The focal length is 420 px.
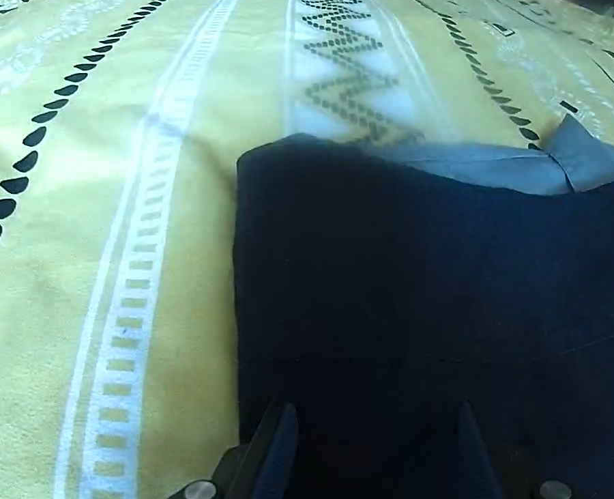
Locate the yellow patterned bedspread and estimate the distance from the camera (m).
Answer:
(62, 184), 0.178 m

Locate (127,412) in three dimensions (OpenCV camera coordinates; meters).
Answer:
(-0.055, 0.046, 0.109)

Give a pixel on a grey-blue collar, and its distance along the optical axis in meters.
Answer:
(526, 164), 0.217 meters

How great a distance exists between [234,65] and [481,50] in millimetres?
263

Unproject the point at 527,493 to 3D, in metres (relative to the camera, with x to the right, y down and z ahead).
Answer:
(0.042, 0.047, 0.062)

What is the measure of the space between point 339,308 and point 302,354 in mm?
21

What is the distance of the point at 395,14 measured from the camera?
41.8cm

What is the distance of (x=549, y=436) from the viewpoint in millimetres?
113

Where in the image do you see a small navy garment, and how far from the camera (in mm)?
[485, 301], 147 mm

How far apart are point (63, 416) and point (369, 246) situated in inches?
4.84

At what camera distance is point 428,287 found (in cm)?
14.8

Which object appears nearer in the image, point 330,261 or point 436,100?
point 330,261

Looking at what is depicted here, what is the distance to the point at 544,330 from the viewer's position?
0.140 meters

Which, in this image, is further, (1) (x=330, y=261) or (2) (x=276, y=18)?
(2) (x=276, y=18)

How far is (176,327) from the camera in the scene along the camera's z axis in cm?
13.1

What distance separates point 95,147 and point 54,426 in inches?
5.76

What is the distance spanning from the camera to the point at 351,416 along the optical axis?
0.115m

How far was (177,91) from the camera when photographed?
0.795 ft

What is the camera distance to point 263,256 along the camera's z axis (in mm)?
150

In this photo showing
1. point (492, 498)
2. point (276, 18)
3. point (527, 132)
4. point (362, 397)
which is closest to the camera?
point (492, 498)
